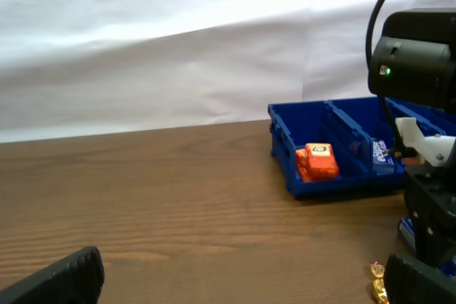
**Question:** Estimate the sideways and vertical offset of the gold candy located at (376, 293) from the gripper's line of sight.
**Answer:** Right 12.0 cm and down 15.4 cm

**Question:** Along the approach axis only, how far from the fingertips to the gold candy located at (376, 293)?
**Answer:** About 12.0 cm

